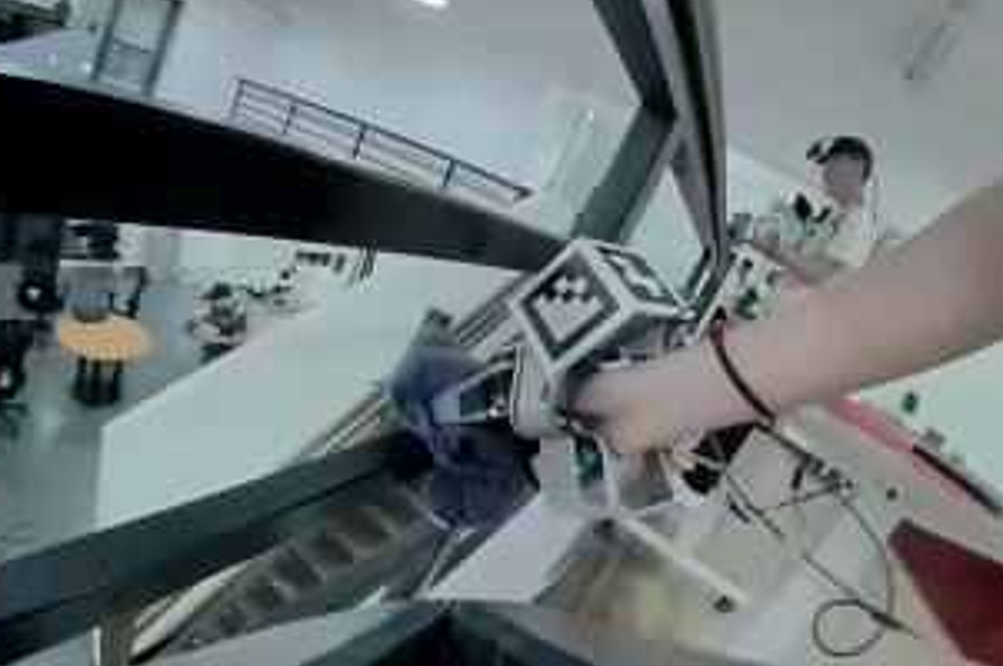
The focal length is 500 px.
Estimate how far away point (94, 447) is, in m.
4.342
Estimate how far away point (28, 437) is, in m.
3.983
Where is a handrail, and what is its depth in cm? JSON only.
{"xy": [21, 614], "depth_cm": 16.7}
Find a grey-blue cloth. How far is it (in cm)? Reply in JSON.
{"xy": [481, 461], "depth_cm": 35.6}
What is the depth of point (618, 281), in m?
0.275
